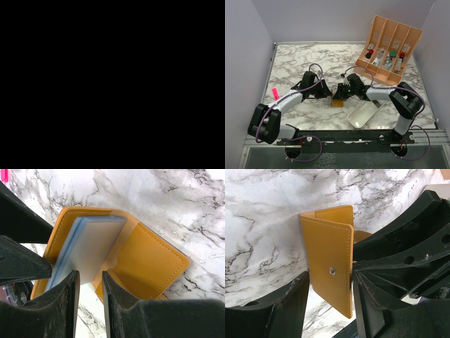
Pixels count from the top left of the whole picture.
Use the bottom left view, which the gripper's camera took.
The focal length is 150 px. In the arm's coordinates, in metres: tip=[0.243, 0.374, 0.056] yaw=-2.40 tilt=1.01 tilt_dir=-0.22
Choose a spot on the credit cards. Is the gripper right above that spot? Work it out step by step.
Credit cards: at (89, 250)
Where the gripper would land: (112, 268)
Offset right in the image ≈ 0.000 m
Offset up in the image ≈ 0.023 m
Image right, in the arm's axes = (cos(yaw), sin(yaw)) = (cos(-2.40), sin(-2.40)) = (-0.737, -0.675)
Image up, in the arm's axes = (-sin(yaw), cos(yaw)) = (0.675, -0.737)
Move = offset right × image right + offset up × image up = 0.000 × (-0.737, -0.675) + 0.023 × (0.675, -0.737) = (0.016, -0.017) m
Goal = tip + move = (0.243, 0.374) + (0.016, -0.017) = (0.259, 0.357) m
Distance to move = √(0.016² + (-0.017)²) = 0.023 m
Lined up (within 0.02 m)? 0.023 ≥ 0.02, so no
